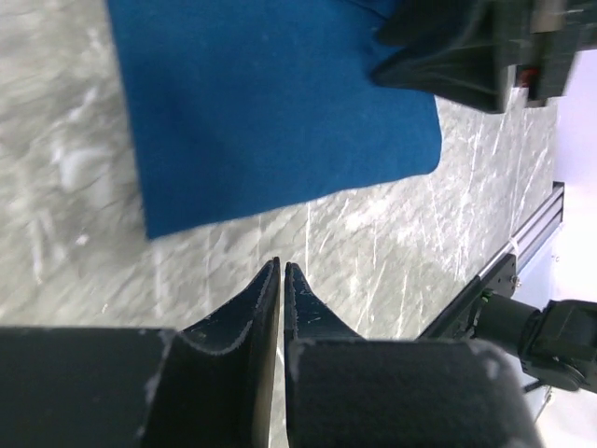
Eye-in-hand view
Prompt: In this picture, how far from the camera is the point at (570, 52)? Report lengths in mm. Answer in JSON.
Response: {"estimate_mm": 138}

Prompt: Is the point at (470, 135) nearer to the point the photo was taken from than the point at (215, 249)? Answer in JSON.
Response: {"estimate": false}

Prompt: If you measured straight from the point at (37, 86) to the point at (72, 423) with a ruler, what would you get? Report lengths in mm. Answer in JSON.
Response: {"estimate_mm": 166}

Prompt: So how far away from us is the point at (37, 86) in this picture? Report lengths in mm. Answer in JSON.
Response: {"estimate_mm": 149}

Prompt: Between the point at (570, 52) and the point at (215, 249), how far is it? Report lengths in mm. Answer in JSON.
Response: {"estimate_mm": 190}

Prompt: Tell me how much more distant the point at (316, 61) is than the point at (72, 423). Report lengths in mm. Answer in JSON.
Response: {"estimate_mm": 181}

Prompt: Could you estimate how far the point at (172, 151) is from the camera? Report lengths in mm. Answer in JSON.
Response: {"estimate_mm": 178}

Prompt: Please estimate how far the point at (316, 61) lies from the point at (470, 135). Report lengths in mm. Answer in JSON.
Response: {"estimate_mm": 232}

